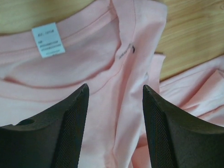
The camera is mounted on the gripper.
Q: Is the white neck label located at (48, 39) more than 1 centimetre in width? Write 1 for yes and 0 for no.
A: 1
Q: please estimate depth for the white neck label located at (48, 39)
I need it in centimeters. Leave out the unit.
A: 19.0
